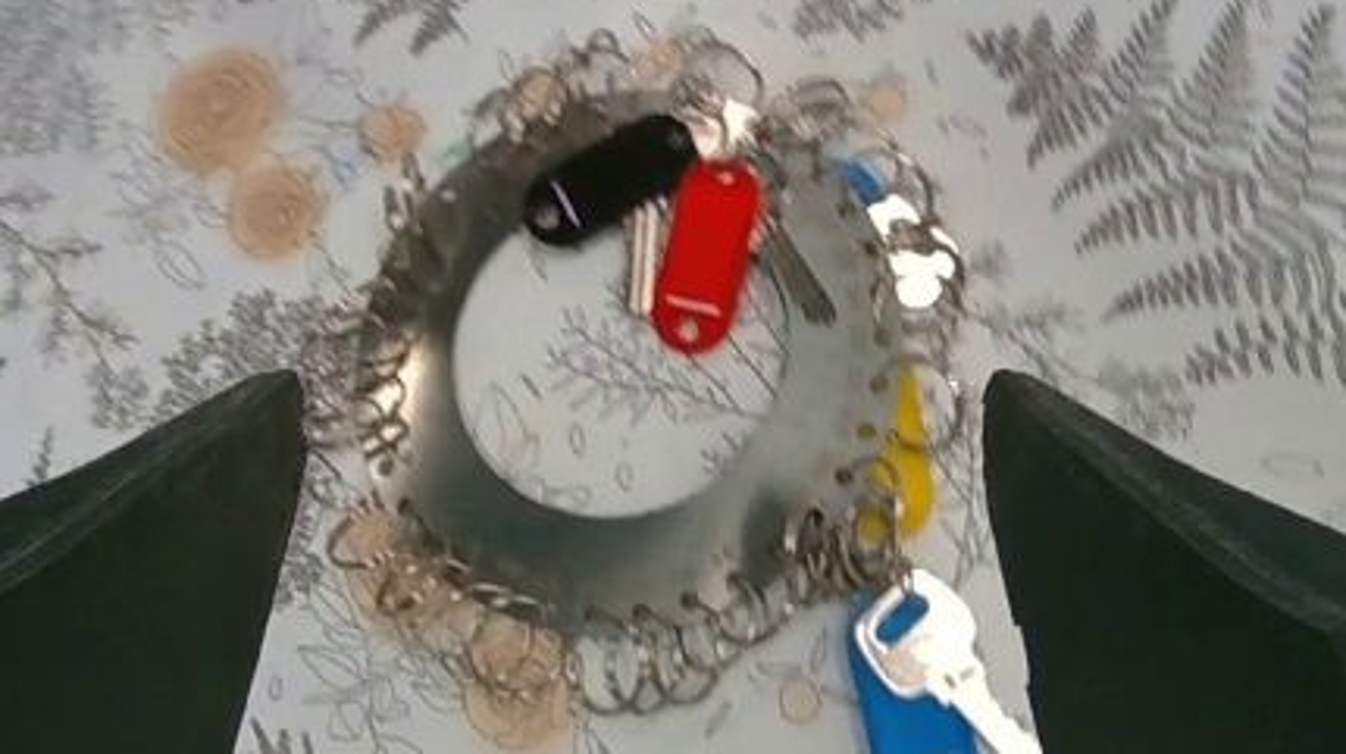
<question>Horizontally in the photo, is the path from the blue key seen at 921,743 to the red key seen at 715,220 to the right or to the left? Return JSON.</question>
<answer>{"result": "left"}</answer>
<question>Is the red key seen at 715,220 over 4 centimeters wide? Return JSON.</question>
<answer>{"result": false}</answer>
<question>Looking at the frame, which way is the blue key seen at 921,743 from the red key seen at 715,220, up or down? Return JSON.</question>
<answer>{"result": "down"}</answer>
